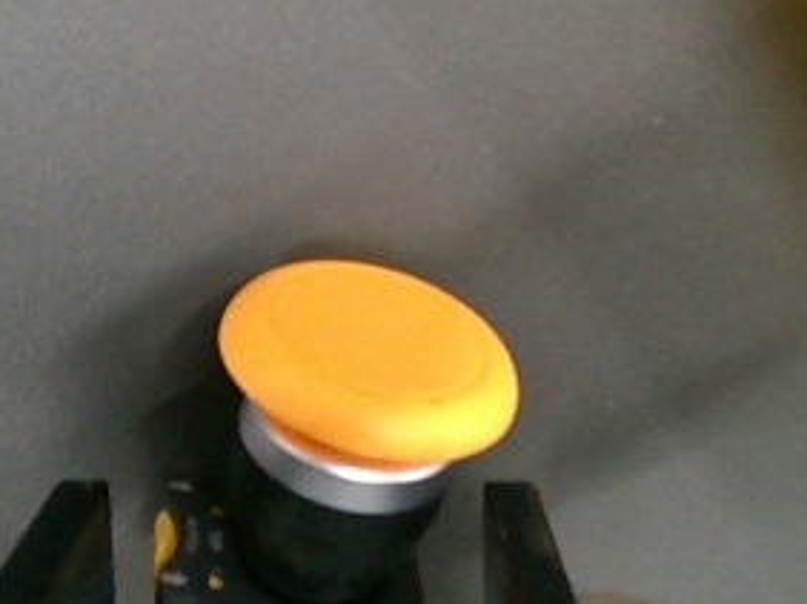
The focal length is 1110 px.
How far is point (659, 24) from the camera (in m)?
0.152
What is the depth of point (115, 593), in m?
0.175
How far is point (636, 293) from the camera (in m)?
0.167
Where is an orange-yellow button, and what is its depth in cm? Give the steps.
Pixel: (359, 356)
Edge pixels: (220, 326), (517, 400)
Span in the image = √((517 - 220)² + (400 - 326)²) = 306 px
Real span ≈ 3.9 cm
Depth = focal length · real span / span in the image = 1110 · 3.9 / 306 = 14.1 cm
